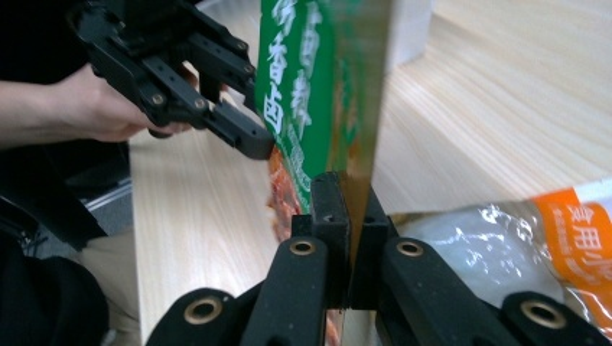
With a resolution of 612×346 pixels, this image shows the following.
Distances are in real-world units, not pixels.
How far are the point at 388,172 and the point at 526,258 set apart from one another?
0.12m

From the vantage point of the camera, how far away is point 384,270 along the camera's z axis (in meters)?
0.07

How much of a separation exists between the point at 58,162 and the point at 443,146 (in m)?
1.26

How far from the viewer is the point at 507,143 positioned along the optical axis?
0.26 m

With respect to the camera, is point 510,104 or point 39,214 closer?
point 510,104

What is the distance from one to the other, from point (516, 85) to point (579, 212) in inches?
6.22

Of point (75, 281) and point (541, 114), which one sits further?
point (75, 281)

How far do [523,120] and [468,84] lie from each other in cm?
6.5

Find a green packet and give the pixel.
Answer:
(318,87)

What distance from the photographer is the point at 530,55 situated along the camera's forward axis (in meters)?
0.31

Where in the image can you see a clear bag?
[498,231]

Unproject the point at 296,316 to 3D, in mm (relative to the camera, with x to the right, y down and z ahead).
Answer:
(-1, 24, 52)

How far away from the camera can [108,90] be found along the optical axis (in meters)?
0.23

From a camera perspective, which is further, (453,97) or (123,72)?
(453,97)

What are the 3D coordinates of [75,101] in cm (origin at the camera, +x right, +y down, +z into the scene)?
(-17.7, -5.5, 24.0)

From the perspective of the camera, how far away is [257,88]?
0.18m

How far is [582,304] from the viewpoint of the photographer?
15.9 cm

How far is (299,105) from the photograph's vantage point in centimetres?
14.6

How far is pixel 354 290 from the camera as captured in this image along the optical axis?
0.261ft
